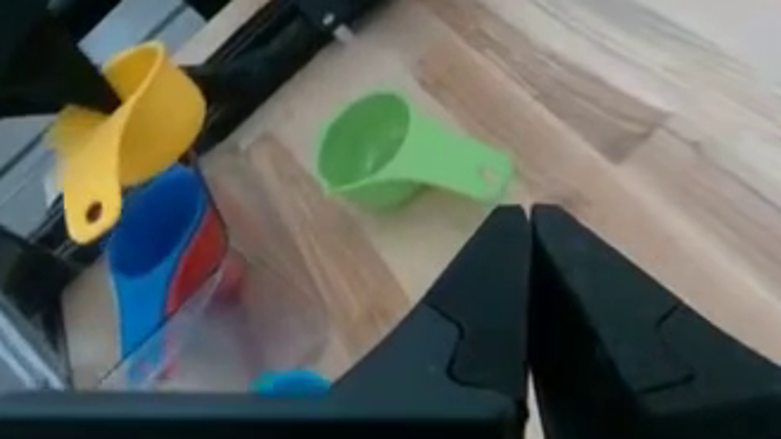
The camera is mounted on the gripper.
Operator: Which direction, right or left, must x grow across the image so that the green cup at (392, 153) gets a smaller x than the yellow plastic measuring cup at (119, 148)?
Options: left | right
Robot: left
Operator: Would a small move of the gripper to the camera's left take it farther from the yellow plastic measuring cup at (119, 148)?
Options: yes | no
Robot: no
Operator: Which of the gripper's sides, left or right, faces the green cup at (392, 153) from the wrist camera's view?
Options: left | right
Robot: left
